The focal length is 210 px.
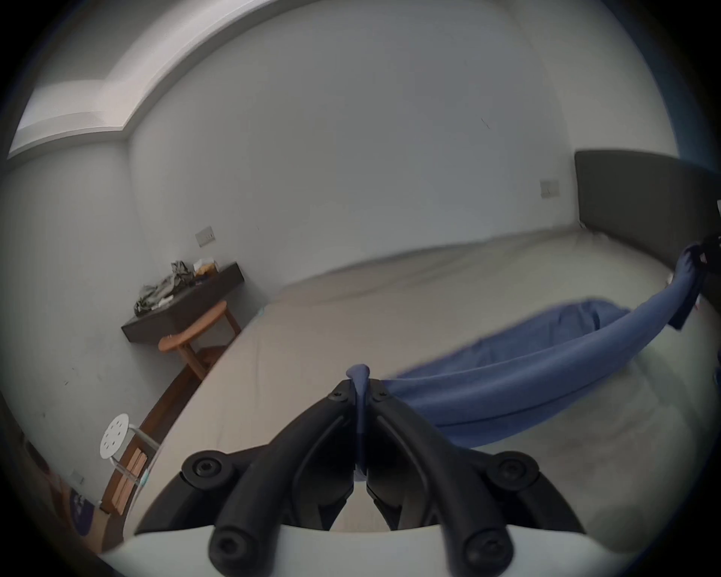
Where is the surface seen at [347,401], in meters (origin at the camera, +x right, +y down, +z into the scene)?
(-0.006, 0.051, 0.087)

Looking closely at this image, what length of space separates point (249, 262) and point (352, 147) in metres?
0.908

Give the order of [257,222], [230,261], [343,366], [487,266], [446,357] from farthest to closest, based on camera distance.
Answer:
[230,261], [257,222], [487,266], [343,366], [446,357]

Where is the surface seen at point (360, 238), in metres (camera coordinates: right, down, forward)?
(-0.001, -0.270, 1.116)

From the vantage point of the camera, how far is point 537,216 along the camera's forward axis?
0.935 m

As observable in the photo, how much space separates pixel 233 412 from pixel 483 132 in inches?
60.72

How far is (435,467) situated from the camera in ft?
0.150

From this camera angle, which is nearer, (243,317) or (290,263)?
(290,263)

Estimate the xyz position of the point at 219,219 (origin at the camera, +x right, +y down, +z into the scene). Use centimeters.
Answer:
(-88.9, -44.0, 111.3)

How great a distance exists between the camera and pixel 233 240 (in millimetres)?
1170

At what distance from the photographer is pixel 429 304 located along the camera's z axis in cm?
66.3

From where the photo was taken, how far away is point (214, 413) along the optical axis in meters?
0.436

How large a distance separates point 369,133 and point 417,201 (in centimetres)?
42.3

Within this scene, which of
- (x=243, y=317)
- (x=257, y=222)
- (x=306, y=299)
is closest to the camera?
(x=306, y=299)

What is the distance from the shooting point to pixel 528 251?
0.766 meters

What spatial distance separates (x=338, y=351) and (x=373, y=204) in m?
0.770

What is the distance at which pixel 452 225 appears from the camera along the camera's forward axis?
1.035 m

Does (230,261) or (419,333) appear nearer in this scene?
(419,333)

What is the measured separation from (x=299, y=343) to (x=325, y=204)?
73.0cm

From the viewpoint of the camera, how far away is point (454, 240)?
3.507 feet

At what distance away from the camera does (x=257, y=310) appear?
1.385 metres

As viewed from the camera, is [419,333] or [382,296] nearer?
[419,333]

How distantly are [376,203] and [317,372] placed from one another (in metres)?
0.851
